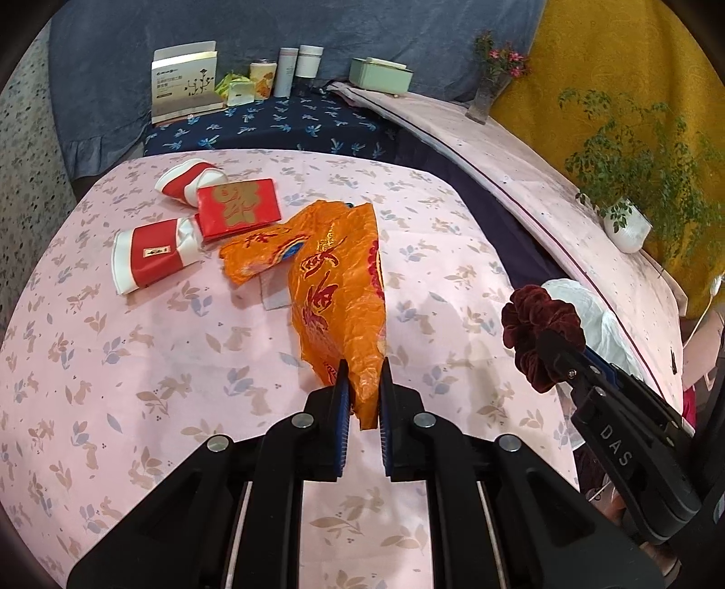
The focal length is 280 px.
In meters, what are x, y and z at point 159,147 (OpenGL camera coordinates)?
(-0.446, 0.320, -0.424)

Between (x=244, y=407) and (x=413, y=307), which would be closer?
(x=244, y=407)

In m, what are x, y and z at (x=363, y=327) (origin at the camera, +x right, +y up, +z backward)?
(0.000, -0.013, -0.111)

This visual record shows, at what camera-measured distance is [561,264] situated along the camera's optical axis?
423 millimetres

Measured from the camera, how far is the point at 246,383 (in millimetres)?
193

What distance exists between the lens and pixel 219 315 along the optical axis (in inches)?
8.67

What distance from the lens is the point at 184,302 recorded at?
0.709 feet

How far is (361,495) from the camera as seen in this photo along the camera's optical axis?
159 mm

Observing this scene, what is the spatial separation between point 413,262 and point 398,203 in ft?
0.394

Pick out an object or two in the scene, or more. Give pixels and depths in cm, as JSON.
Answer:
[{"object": "scrunchie", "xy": [537, 330], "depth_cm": 15.9}, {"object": "red packet", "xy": [238, 208], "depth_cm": 25.9}, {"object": "pink sheet", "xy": [136, 362], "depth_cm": 17.0}, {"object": "orange plastic bag", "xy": [337, 281], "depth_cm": 13.0}]

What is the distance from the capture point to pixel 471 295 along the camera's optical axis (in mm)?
306

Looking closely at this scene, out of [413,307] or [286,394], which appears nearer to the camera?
[286,394]

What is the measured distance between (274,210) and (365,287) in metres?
0.211

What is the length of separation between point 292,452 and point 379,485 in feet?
0.476

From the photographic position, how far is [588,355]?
13.1 centimetres

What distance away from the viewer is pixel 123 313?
0.189 meters

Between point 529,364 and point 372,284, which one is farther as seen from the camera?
point 529,364

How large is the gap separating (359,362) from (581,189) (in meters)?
0.831
